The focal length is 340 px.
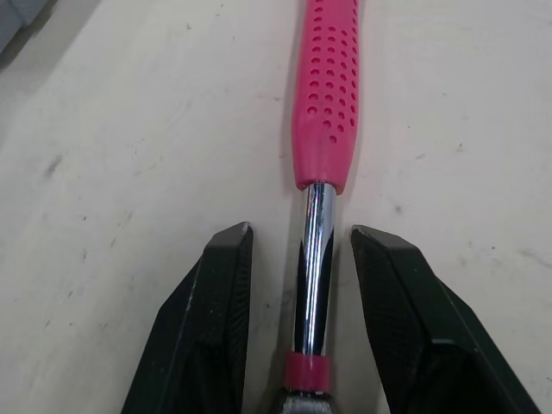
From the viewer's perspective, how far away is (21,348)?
8.7 cm

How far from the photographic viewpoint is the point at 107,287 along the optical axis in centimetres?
9.4

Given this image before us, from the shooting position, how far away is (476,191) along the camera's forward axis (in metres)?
0.111

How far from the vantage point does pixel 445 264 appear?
0.101 m

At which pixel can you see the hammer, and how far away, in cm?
[329, 95], 10.3 cm

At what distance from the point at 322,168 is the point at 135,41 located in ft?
0.277

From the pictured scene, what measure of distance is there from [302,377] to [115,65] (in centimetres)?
11.7

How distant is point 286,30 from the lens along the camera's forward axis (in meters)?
0.129

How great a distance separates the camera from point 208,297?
0.065 metres

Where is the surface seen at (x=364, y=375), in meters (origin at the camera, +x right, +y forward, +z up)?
(0.024, 0.089, -0.044)

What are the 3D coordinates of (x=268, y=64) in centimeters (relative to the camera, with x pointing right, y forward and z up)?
(-0.2, 12.3, 5.3)

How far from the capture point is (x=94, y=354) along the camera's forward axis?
8.8 cm

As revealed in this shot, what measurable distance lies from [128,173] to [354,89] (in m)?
0.076

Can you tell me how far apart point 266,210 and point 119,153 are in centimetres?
5.1

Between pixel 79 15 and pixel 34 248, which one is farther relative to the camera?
pixel 79 15

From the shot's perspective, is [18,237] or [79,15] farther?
[79,15]

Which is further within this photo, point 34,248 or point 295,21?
point 295,21

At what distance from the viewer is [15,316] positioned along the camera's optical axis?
3.53 inches
